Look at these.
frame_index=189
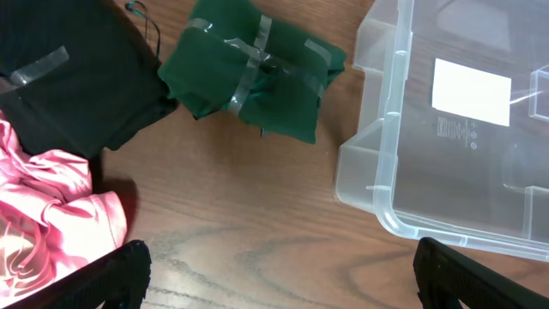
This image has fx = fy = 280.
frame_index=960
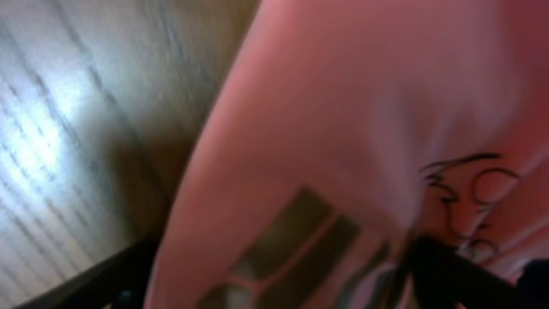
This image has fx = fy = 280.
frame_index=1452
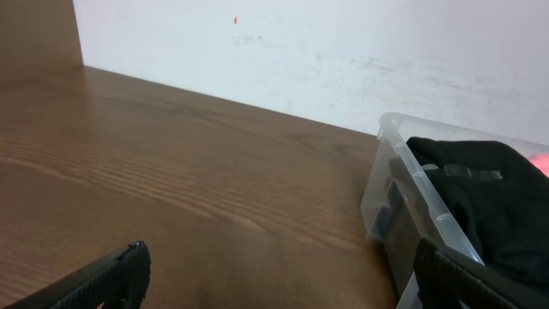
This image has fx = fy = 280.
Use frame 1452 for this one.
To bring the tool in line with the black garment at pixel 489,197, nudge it right.
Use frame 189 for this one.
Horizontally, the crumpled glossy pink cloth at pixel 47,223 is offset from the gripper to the left.
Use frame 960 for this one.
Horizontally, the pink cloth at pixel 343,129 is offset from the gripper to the right.
